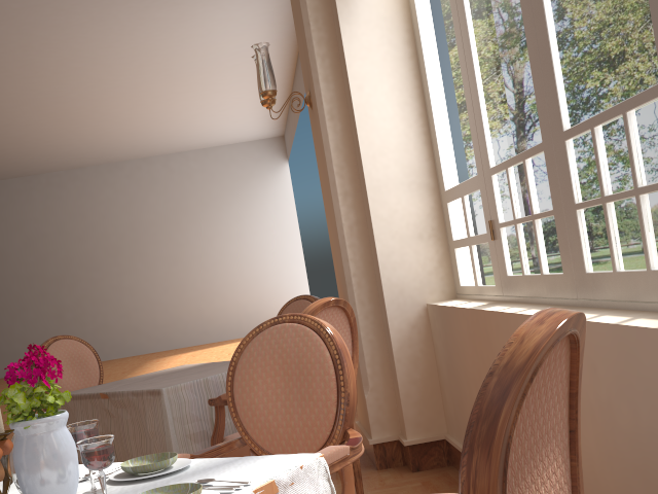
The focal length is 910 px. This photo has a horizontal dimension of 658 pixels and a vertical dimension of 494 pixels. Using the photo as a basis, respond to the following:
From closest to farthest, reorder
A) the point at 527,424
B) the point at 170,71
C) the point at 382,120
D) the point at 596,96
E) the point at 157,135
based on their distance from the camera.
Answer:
1. the point at 527,424
2. the point at 596,96
3. the point at 382,120
4. the point at 170,71
5. the point at 157,135

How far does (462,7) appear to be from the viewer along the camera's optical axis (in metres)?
3.55

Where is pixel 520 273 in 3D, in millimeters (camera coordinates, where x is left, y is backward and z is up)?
(-698, -3345, -97)

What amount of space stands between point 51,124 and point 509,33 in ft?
39.8

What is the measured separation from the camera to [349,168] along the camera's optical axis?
4611mm

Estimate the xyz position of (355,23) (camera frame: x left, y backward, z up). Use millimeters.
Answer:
(-124, -4461, 1073)

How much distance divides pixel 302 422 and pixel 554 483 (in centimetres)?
117

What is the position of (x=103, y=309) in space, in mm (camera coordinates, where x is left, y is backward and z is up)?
(4657, -18634, -1282)

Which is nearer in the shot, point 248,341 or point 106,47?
point 248,341

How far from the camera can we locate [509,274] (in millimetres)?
3493

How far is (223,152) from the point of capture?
19.0m

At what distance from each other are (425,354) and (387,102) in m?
1.23

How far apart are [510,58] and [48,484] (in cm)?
216

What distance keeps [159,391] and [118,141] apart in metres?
13.5

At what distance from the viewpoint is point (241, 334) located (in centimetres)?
1884

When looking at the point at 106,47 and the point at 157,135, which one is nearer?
the point at 106,47

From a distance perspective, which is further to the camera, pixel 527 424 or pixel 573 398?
pixel 573 398

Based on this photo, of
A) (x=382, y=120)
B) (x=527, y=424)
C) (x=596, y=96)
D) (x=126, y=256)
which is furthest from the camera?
(x=126, y=256)

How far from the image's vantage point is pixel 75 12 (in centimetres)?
918

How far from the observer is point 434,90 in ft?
14.0

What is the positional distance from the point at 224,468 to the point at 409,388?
2732 millimetres

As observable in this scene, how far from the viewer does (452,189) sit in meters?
4.17

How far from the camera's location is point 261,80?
4763mm
